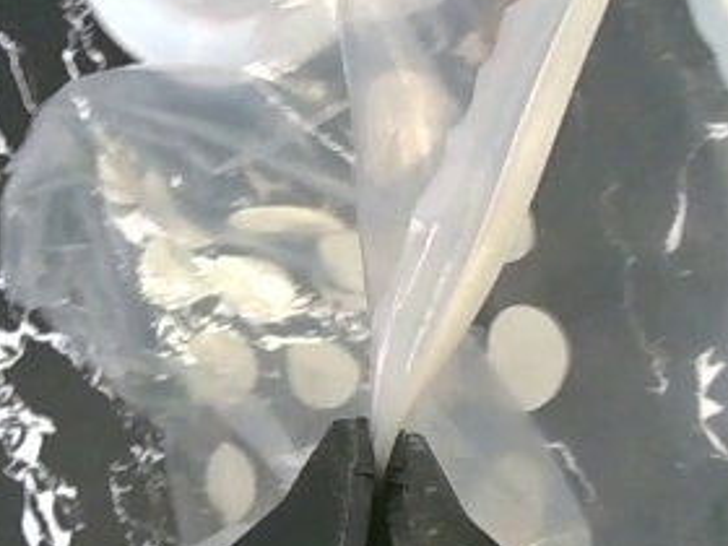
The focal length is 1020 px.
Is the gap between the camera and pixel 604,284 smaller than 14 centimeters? no
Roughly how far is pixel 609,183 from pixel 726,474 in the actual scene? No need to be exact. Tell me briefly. I get 10 centimeters.
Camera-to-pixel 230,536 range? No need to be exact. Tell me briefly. Around 36 centimeters.
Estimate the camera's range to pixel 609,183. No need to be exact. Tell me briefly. Estimated at 31 centimeters.
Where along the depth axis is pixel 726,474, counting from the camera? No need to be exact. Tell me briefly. Maybe 31 centimeters.
